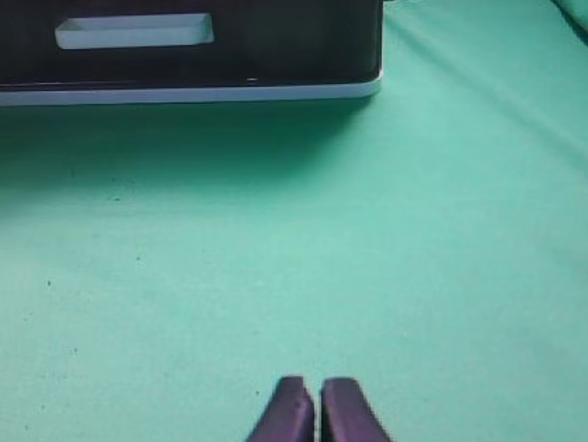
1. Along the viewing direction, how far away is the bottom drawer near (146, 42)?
approx. 46.7 cm
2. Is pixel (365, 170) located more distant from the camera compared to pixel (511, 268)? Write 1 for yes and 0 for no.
1
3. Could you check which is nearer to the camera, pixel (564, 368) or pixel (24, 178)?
pixel (564, 368)
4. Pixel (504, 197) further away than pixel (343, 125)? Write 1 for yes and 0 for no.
0
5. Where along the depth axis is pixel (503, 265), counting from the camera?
approx. 35.4 cm
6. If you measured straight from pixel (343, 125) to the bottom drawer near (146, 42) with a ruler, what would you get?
approx. 14.4 cm
